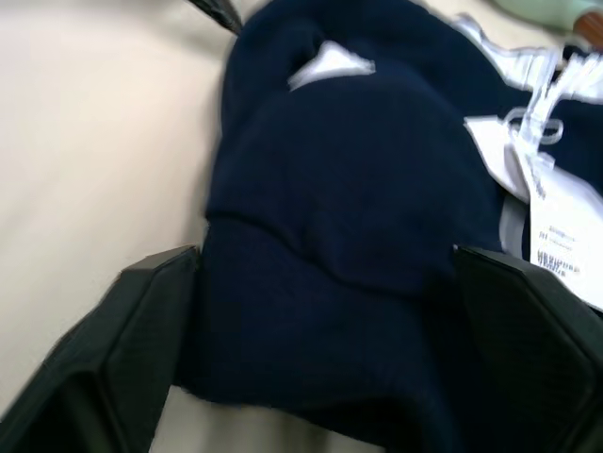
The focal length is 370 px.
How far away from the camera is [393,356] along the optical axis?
87 mm

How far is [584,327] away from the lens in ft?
0.20

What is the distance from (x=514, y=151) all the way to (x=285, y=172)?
4.10 inches

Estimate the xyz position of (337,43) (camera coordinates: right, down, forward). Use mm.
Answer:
(20, -90, 183)

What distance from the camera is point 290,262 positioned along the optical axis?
0.318 ft

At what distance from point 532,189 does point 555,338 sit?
0.10 meters

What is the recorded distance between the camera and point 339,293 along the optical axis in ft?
0.31

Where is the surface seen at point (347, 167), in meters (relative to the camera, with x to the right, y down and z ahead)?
(0.015, -0.017, 0.110)

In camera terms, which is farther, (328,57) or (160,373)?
(328,57)

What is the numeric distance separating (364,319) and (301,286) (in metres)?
0.02

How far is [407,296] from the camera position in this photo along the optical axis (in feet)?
0.32

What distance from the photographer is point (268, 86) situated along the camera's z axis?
14.4cm

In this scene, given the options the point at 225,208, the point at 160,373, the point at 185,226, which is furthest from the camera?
the point at 185,226

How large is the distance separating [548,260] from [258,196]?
106 mm

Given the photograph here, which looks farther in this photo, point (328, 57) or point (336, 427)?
point (328, 57)

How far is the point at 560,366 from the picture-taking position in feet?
0.20

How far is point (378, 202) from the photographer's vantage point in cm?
10.7

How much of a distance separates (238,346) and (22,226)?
95 millimetres

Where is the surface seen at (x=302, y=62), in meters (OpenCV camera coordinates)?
(0.003, -0.072, 0.162)

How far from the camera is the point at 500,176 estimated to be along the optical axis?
14.7 cm

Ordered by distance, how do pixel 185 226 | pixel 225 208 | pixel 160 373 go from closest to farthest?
pixel 160 373 < pixel 225 208 < pixel 185 226

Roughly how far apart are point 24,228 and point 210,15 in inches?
5.56
